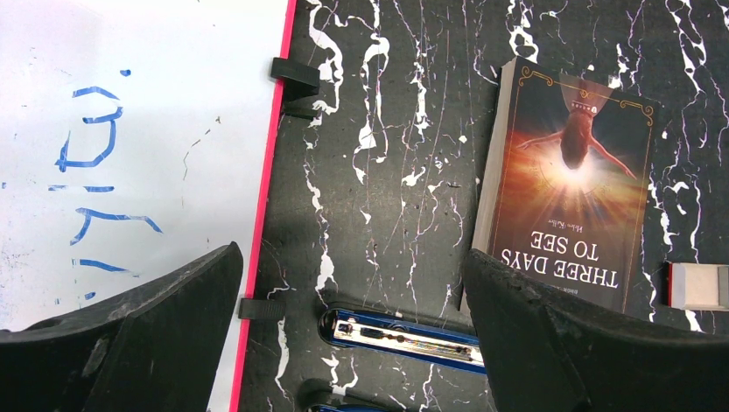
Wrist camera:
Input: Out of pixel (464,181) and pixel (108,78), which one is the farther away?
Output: pixel (464,181)
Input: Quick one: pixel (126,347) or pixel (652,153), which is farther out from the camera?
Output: pixel (652,153)
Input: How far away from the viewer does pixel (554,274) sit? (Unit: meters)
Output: 0.307 m
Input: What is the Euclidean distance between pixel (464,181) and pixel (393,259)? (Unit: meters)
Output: 0.086 m
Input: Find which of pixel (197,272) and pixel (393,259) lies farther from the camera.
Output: pixel (393,259)
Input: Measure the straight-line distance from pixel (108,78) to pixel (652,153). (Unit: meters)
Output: 0.403 m
